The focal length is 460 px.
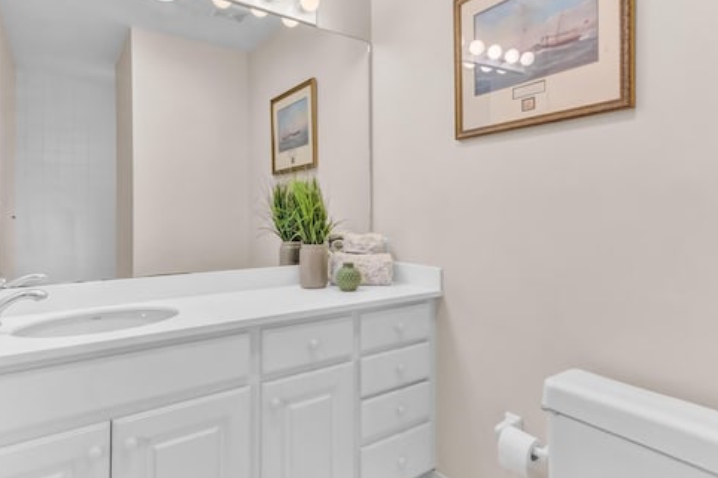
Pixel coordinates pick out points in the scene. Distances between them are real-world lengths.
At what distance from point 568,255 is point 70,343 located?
1313 mm

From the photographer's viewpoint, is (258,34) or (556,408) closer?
(556,408)

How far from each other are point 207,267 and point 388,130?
941 mm

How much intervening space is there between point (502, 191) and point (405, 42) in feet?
2.69

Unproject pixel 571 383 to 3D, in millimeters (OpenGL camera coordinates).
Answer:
(541, -365, -1161)

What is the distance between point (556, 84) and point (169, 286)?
1.45 m

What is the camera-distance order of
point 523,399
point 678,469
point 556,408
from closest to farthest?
1. point 678,469
2. point 556,408
3. point 523,399

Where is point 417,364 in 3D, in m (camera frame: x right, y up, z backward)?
(0.23, -0.47, -1.75)

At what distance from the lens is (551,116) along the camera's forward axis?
132cm

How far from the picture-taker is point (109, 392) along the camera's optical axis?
1.15m

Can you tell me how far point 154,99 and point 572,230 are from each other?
4.86ft

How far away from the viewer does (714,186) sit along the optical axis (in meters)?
1.01

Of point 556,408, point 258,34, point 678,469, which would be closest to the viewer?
point 678,469

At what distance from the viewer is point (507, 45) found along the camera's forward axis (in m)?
1.45

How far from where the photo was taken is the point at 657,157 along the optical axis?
1.10 m

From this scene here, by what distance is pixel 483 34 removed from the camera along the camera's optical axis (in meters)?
1.52

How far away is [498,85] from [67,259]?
1.51 metres

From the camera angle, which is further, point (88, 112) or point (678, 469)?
point (88, 112)

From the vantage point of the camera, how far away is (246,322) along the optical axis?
1314 mm

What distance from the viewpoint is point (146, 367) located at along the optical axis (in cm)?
119

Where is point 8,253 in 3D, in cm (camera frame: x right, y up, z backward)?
(-106, -4, -143)

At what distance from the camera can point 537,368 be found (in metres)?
1.43

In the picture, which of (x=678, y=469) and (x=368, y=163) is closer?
(x=678, y=469)
